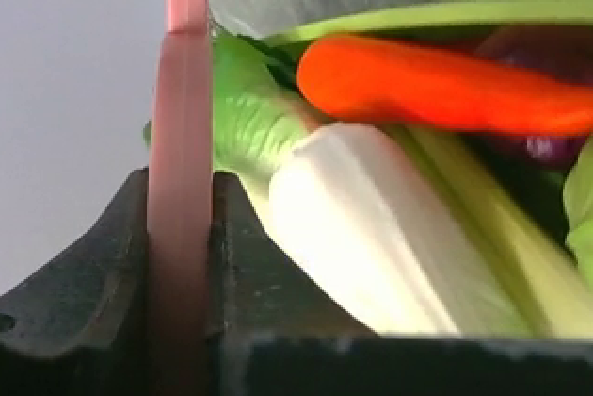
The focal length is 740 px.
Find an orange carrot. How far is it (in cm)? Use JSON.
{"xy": [356, 78], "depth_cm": 34.9}
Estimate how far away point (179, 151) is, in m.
0.117
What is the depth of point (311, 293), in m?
0.087
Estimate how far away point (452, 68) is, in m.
0.303
